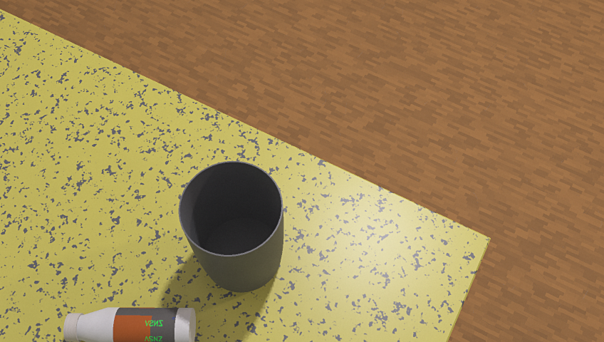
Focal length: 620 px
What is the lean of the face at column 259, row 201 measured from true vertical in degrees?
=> Approx. 2 deg
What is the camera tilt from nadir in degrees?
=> Approx. 27 deg
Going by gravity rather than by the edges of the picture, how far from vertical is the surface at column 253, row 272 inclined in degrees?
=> Approx. 1 deg
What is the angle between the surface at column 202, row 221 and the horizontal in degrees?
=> Approx. 87 deg
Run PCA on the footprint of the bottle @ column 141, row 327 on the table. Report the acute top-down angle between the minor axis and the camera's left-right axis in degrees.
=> Approx. 90 deg
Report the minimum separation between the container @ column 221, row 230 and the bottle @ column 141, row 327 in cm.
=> Approx. 3.7 cm
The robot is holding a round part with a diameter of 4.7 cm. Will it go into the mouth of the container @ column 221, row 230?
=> Yes
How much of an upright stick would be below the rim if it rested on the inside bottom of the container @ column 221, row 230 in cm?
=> Approx. 13.4 cm
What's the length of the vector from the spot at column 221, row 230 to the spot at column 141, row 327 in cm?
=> Approx. 14.8 cm
